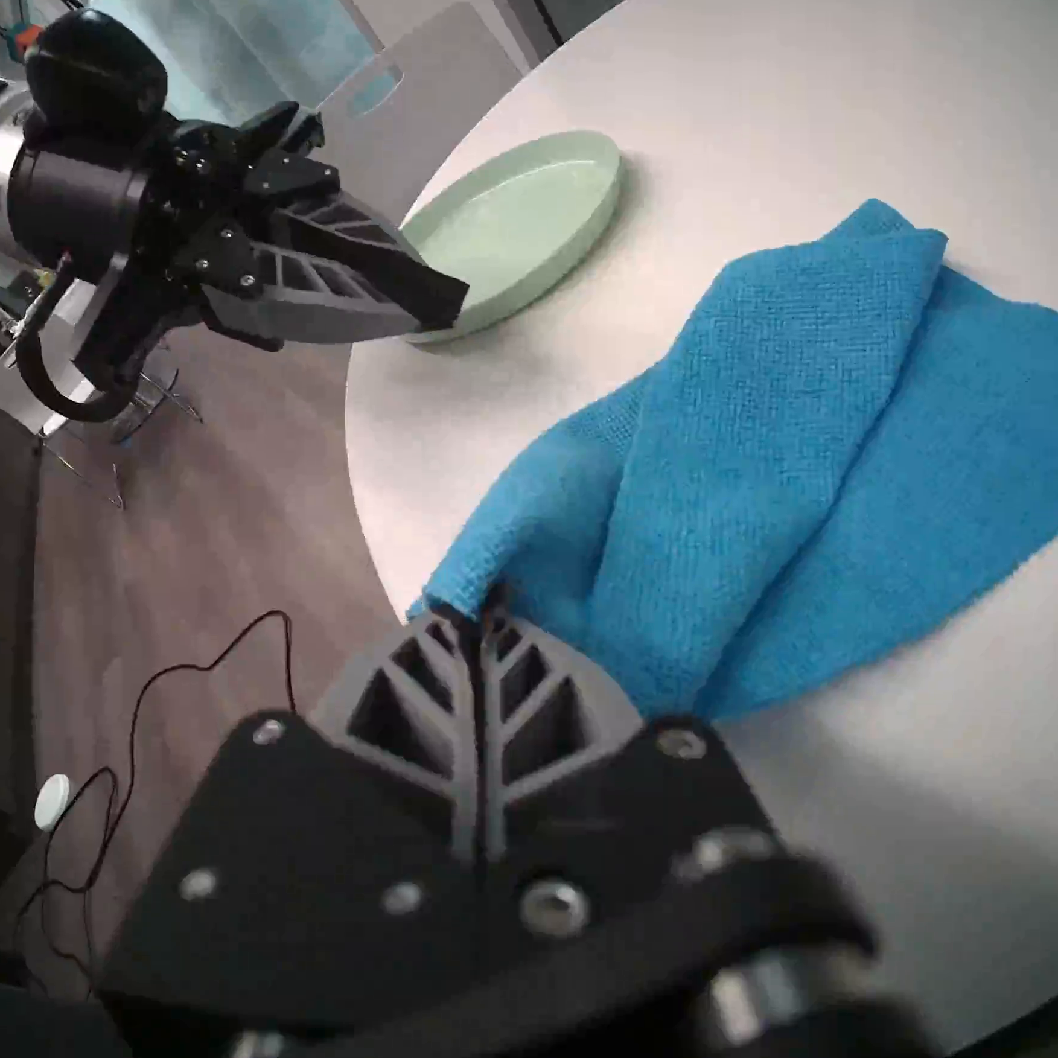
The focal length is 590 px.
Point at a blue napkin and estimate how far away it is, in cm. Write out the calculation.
Location: (857, 437)
Opposite edges: (662, 359), (915, 637)
Size in pixels = √((915 - 662)² + (637 - 359)²) = 376 px
Physical size ≈ 9.7 cm
Distance from the camera = focal length × physical size / size in pixels = 590 × 9.7 / 376 = 15.2 cm
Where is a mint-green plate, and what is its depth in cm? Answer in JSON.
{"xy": [514, 225], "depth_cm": 37.3}
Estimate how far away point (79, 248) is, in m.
0.200
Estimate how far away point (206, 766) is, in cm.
131.6
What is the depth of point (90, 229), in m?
0.194
